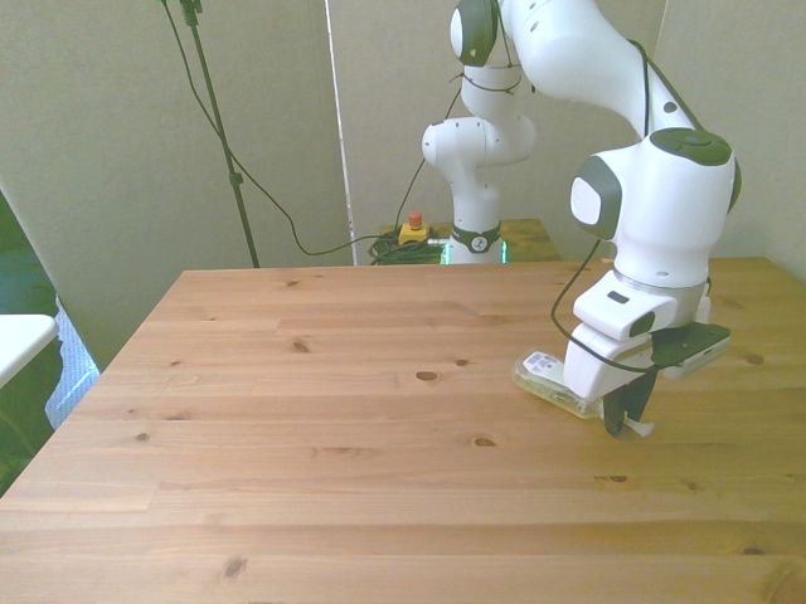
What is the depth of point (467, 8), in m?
0.725
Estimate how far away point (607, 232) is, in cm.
50.6
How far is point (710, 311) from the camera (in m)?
0.559
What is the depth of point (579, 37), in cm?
58.9
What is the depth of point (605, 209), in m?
0.498
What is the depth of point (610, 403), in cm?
57.8
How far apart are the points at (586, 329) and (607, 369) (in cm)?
4.7
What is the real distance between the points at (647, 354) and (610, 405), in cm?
8.5
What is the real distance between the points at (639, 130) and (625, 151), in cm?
15.9
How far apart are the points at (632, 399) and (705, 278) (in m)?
0.187
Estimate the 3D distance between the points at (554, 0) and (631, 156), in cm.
26.9
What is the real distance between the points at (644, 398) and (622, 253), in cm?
19.7
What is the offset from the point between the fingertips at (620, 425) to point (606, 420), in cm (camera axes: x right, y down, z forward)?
-2.1, -0.9, -1.0
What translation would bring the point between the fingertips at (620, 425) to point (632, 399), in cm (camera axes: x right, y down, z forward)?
0.9, -3.6, -1.5
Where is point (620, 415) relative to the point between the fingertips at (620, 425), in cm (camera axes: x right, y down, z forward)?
-1.5, -2.1, -3.5
